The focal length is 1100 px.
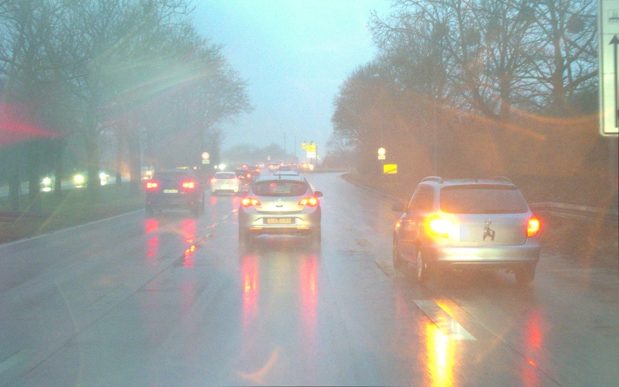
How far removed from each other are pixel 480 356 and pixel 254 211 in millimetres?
9128

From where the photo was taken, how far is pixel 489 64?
70.9 feet

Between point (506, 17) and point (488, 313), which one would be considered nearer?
point (488, 313)

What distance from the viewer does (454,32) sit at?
21.6m

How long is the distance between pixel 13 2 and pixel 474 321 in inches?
465

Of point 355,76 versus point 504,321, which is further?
point 355,76

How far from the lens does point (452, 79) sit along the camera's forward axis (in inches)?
851

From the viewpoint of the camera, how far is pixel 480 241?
1429cm

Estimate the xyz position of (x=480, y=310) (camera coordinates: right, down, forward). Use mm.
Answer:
(2236, 1545, 14266)

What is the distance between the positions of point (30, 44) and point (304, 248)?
6.66 m

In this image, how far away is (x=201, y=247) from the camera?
2172 centimetres

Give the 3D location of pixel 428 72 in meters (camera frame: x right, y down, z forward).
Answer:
(2.37, -2.26, 21.57)

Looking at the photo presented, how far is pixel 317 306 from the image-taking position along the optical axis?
21798 mm

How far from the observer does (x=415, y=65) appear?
21643 millimetres

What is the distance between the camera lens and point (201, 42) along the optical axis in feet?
70.7

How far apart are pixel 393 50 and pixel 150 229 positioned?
19.3 ft

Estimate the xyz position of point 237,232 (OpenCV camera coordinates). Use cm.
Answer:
(-137, 84, 2165)

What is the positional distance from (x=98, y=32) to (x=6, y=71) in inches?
75.3

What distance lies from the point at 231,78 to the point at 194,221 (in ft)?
9.42

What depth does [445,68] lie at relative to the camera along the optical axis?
2168 cm
